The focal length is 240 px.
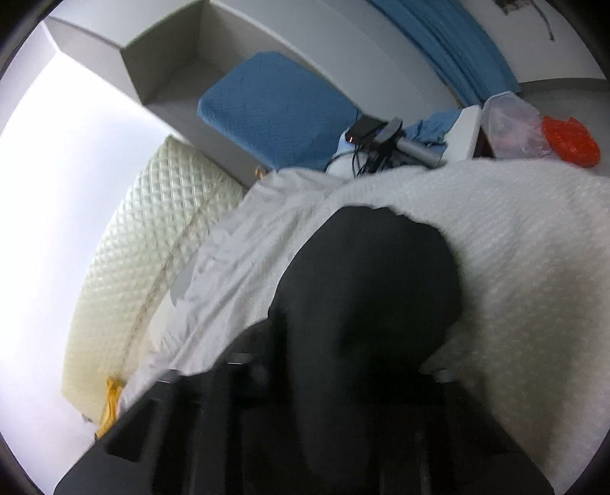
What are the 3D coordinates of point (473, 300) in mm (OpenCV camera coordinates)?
(87, 24, 95)

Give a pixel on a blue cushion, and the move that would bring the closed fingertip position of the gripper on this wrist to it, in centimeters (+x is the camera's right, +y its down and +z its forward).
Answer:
(275,110), offset (-8.1, -43.1, 42.8)

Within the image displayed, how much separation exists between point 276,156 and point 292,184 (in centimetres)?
13.2

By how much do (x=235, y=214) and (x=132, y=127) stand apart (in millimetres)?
856

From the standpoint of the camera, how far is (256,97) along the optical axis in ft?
1.755

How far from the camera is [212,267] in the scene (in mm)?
471

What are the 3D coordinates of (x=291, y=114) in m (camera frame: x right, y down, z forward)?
(-0.035, -0.390, 0.573)

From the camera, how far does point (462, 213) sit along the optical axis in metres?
0.128

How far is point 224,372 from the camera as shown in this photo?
2.79 inches

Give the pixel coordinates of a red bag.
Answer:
(568, 141)

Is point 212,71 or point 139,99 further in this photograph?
point 212,71

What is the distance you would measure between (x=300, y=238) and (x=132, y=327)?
995 mm

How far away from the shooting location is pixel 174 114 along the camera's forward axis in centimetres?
78.9

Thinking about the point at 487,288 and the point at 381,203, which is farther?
the point at 381,203

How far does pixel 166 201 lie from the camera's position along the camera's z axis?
2.686ft

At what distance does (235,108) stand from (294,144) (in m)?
0.194

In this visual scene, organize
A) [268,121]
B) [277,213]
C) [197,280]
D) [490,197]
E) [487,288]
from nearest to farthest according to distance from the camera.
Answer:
[487,288]
[490,197]
[277,213]
[197,280]
[268,121]

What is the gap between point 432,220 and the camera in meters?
0.148

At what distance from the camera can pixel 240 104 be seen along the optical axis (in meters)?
0.523
